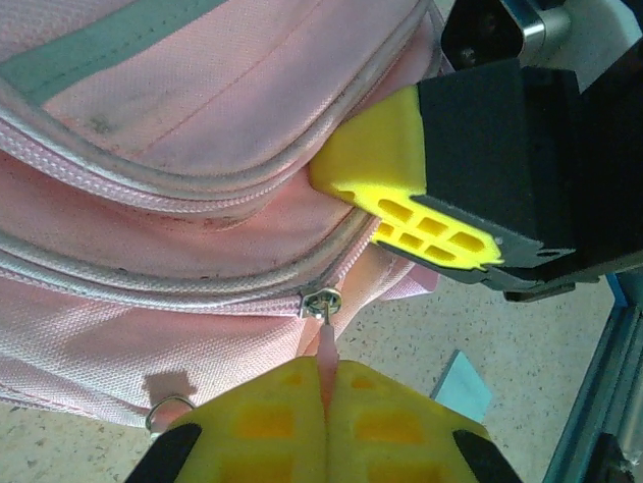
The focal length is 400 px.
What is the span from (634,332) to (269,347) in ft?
1.98

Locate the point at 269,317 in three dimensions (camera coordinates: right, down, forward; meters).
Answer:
(-0.015, 0.022, 0.117)

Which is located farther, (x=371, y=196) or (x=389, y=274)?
(x=389, y=274)

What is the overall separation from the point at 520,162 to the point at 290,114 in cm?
6.4

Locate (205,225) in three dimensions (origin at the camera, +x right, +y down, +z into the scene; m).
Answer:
(-0.030, -0.004, 0.103)

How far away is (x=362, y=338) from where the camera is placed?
0.25 m

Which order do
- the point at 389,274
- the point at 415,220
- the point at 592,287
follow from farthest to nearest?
the point at 592,287, the point at 389,274, the point at 415,220

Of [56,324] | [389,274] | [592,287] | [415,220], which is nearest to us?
[56,324]

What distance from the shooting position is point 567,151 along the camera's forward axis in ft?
0.37

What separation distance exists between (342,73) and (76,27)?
2.78 inches

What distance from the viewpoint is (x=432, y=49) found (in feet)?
0.52

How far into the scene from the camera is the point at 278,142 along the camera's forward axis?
108mm

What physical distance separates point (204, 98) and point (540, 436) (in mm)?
396

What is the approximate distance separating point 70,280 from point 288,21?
0.306 ft

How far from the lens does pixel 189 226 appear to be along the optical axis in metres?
0.10

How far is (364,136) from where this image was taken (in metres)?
0.12

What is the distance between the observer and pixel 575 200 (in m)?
0.11

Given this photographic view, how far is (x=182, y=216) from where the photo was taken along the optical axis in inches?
3.83

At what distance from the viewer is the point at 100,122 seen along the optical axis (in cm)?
8.4

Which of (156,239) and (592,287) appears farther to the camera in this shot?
(592,287)

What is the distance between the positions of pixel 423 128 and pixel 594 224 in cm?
5.2

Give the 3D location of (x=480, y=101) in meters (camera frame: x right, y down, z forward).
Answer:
(0.044, -0.039, 0.109)

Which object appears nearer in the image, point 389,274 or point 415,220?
point 415,220
